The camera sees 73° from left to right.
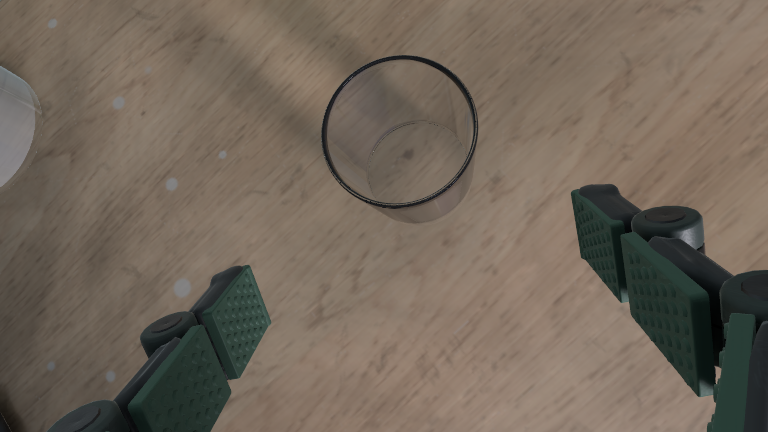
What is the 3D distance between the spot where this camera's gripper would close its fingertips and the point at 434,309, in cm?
16.9

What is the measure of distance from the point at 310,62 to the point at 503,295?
0.21m

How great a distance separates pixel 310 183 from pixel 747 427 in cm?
31.4

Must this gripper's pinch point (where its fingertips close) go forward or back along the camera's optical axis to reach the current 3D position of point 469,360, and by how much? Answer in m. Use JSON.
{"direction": "forward", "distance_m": 0.153}

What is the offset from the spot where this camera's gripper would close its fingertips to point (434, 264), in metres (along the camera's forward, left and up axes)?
(0.167, -0.024, -0.012)

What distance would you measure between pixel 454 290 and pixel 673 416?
142mm

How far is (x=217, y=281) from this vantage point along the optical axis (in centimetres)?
17.3

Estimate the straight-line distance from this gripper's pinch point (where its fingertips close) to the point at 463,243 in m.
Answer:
0.17

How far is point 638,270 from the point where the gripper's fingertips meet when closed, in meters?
0.07

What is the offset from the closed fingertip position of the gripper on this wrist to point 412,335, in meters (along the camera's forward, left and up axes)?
(0.162, -0.009, -0.057)

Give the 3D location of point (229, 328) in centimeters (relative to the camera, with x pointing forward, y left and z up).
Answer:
(16.0, 4.8, -3.5)

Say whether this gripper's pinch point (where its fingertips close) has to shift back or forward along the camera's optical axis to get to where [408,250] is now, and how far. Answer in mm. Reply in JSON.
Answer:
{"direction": "forward", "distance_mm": 172}

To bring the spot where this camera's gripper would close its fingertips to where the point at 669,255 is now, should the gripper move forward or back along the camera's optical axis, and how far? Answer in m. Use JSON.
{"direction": "back", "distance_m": 0.055}

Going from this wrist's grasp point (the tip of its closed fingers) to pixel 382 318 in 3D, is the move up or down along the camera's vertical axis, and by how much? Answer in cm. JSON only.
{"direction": "down", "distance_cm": 4.7}

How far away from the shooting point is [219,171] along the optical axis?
37.7 cm

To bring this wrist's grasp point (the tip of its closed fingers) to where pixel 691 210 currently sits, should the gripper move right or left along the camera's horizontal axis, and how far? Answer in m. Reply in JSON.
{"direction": "right", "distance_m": 0.068}

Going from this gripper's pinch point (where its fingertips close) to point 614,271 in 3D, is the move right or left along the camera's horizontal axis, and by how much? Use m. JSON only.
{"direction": "right", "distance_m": 0.054}

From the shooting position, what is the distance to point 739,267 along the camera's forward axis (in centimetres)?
30.2

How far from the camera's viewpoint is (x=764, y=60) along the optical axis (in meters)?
0.32

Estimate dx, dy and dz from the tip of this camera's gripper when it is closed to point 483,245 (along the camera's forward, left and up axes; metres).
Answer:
(0.163, -0.055, 0.000)
